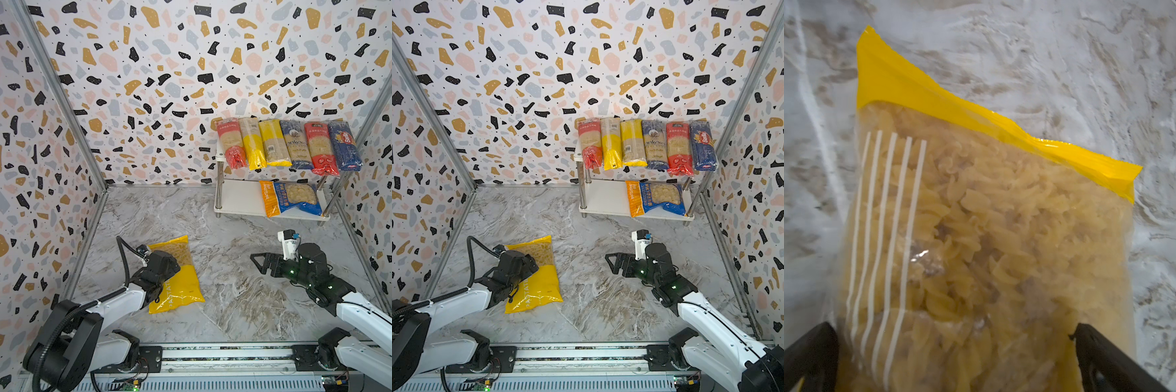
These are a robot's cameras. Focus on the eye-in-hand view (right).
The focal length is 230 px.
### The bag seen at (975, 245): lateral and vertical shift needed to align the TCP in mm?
right 8 millimeters, up 25 millimeters

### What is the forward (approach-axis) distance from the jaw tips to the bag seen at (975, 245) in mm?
31 millimeters

